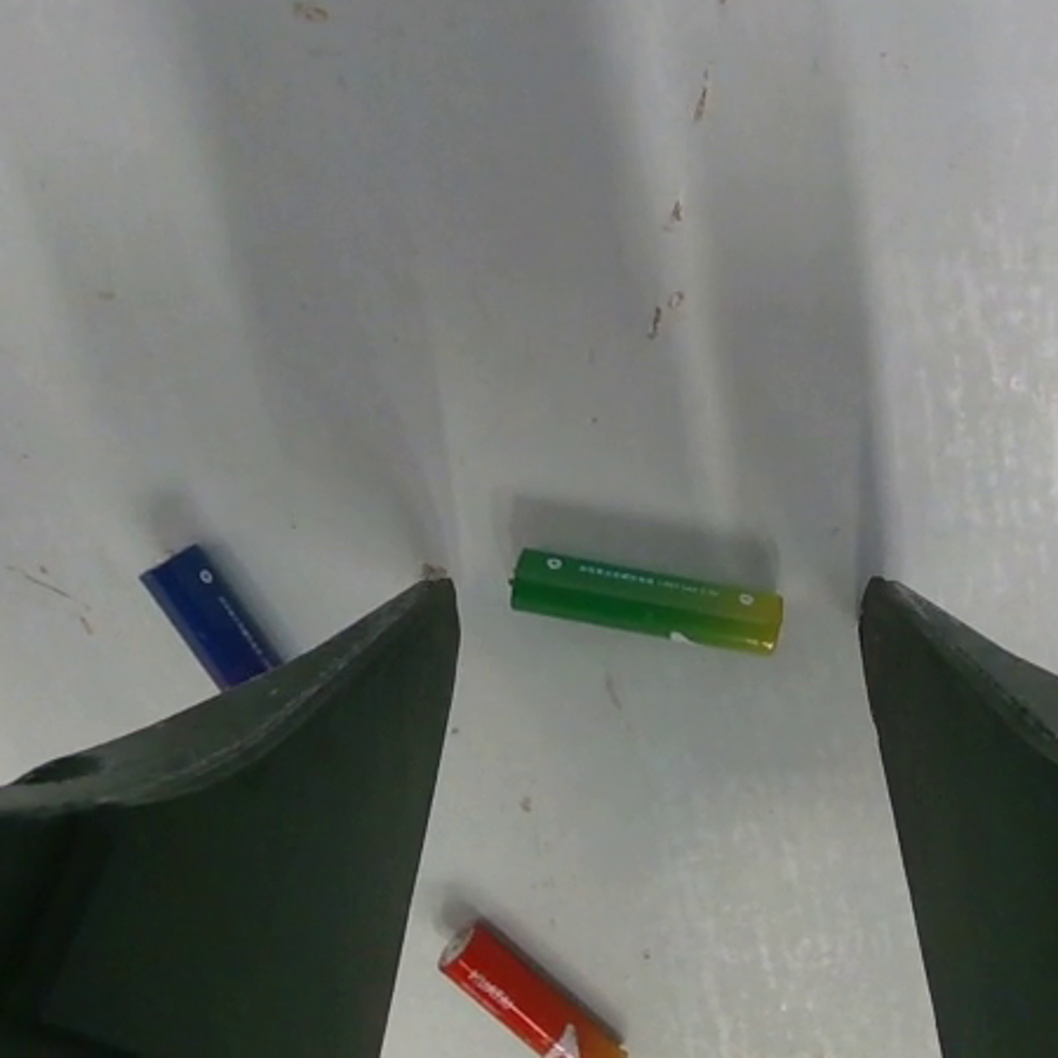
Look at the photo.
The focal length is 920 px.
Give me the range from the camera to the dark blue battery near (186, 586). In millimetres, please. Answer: 150 mm
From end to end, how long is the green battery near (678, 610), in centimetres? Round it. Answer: 4 cm
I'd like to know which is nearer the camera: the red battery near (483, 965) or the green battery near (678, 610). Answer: the green battery
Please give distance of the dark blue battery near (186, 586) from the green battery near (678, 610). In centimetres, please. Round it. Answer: 8 cm
